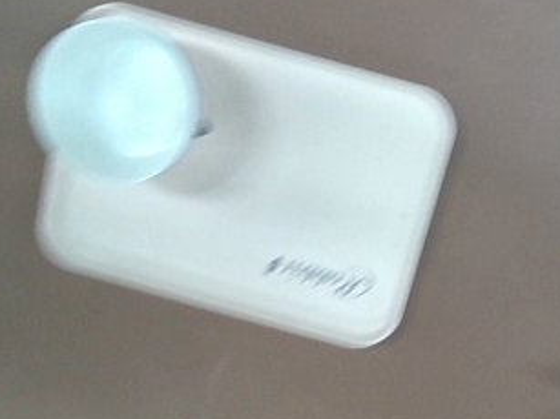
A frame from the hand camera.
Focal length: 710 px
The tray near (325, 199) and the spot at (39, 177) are 24.2 cm apart.
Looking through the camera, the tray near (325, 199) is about 57.3 cm away.
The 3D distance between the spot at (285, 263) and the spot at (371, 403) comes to 14.4 cm.
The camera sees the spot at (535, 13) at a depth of 50.9 cm.
